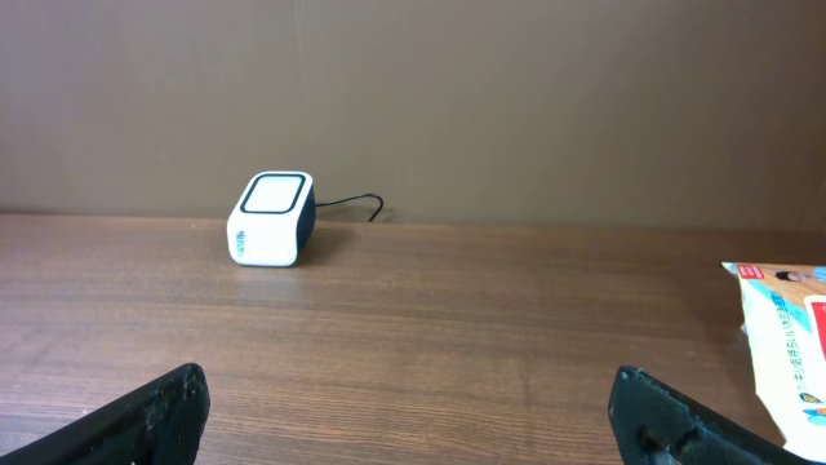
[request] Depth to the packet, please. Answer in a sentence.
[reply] Along the camera's viewing axis, the packet is 0.362 metres out.
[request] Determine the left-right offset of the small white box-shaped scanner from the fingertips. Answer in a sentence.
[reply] The left/right displacement of the small white box-shaped scanner relative to the tool tip is 0.168 metres left.
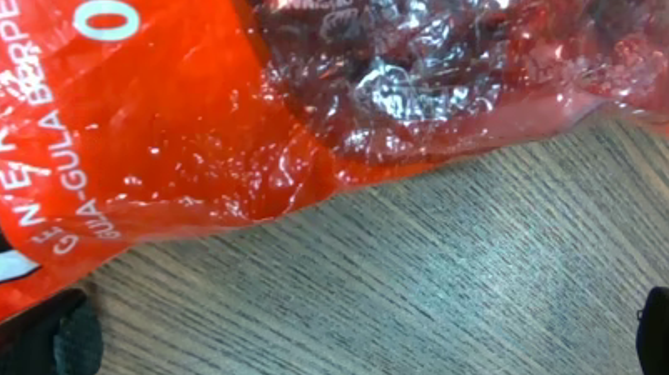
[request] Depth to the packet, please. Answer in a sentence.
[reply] Along the camera's viewing axis, the packet is 0.064 metres out.
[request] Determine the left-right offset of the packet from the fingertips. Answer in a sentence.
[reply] The left/right displacement of the packet relative to the tool tip is 0.015 metres left.
